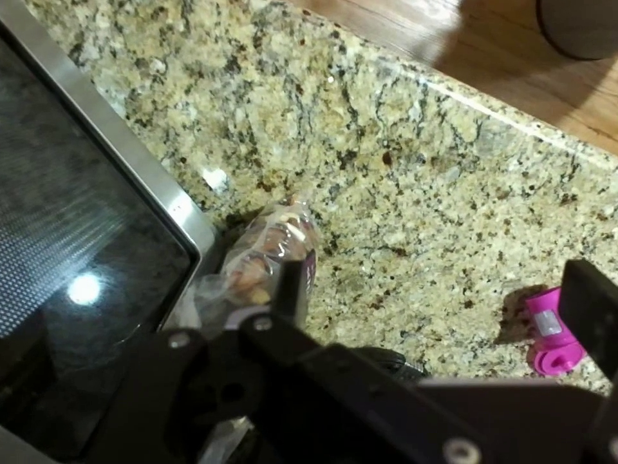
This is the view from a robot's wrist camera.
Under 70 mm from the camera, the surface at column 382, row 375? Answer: no
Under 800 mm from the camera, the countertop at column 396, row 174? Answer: yes
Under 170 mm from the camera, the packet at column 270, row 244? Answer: no
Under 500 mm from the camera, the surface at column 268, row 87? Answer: yes
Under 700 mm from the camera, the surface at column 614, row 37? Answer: no
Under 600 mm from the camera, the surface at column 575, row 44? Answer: no
